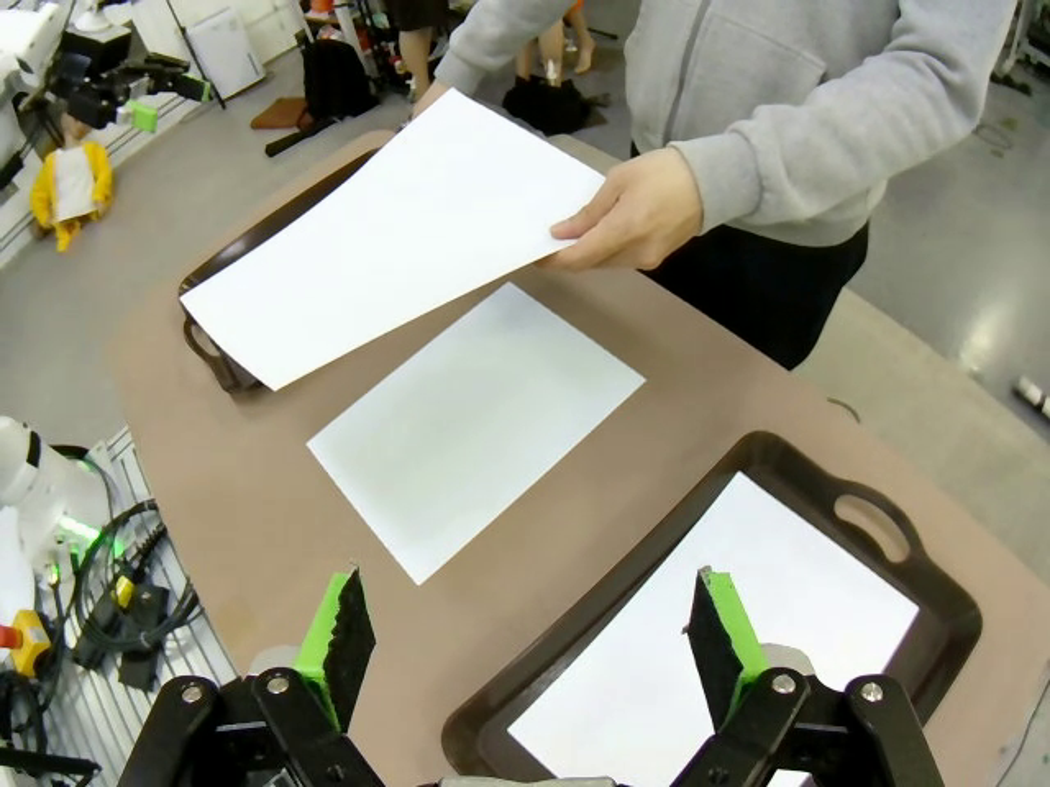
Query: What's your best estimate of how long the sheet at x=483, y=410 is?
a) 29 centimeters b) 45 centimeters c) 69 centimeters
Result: a
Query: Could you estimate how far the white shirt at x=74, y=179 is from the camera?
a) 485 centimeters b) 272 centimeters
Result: b
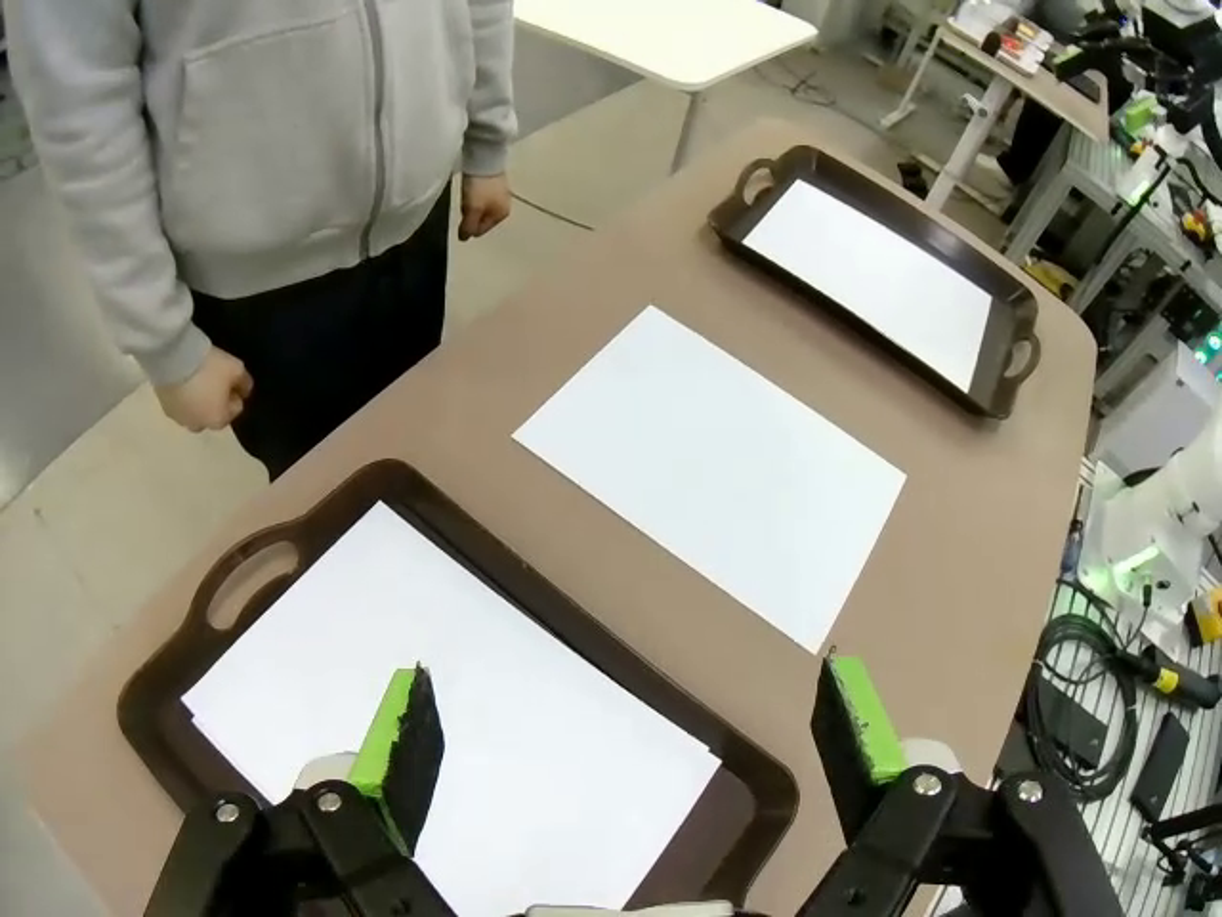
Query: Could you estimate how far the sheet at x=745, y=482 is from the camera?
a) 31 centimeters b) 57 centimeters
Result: b
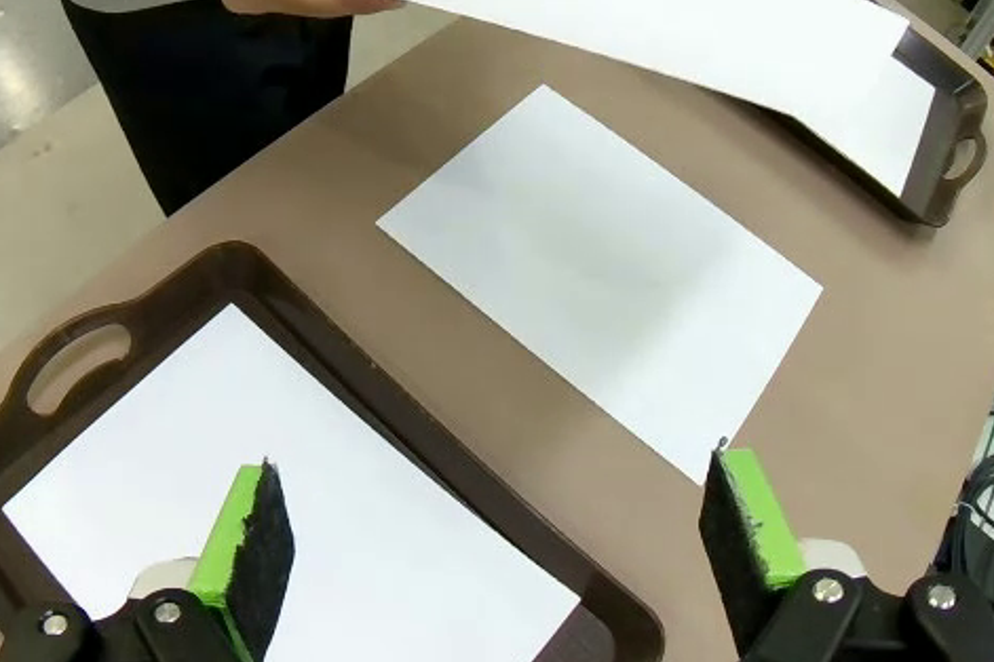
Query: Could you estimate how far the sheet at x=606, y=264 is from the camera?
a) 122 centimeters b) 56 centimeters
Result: b
